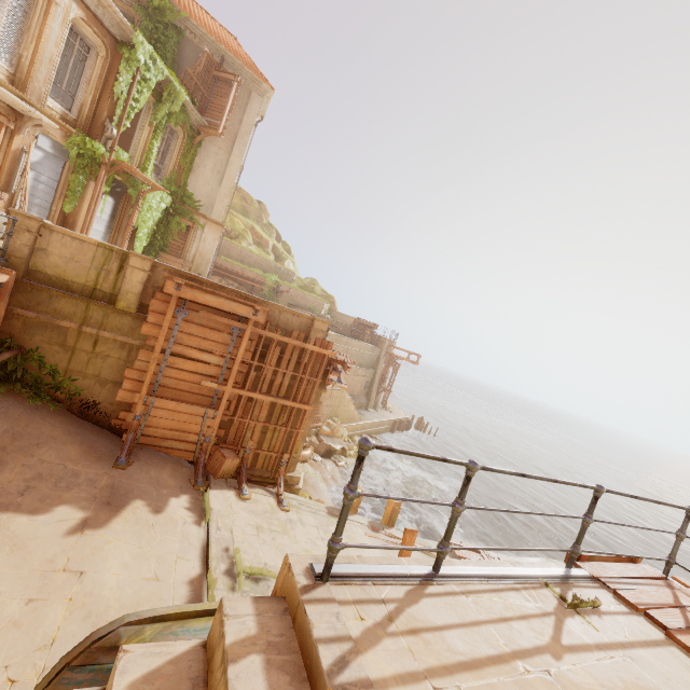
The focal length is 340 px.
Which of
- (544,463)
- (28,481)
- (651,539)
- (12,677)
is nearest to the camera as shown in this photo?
(12,677)

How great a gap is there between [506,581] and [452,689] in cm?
152

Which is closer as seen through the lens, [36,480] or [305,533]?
[36,480]

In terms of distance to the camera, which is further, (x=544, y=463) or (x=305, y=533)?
(x=544, y=463)

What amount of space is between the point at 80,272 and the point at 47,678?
804 cm

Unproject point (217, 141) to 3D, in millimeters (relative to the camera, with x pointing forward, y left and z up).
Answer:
(19641, 7273, 11570)

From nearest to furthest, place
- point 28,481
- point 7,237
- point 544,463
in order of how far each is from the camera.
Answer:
point 28,481 → point 7,237 → point 544,463

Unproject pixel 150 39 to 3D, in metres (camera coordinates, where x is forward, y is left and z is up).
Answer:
(16.39, 9.25, 14.52)

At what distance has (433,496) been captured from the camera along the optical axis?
878 inches

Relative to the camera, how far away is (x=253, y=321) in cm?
1009

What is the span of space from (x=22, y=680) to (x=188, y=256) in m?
19.4

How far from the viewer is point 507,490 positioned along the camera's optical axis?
31594mm

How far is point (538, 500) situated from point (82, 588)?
35.9m

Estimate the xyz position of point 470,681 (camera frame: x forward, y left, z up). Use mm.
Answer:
(1987, -724, -1941)

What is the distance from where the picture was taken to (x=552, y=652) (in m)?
2.45

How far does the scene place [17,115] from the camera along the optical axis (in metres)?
11.0

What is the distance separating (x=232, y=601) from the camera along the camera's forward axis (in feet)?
7.06

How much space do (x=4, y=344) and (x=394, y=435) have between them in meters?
30.9

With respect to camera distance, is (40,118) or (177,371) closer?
(177,371)

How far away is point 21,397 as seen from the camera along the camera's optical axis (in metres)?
8.00

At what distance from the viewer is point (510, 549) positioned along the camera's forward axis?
322cm

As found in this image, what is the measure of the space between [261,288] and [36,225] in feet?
66.8

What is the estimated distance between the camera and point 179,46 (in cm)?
1739
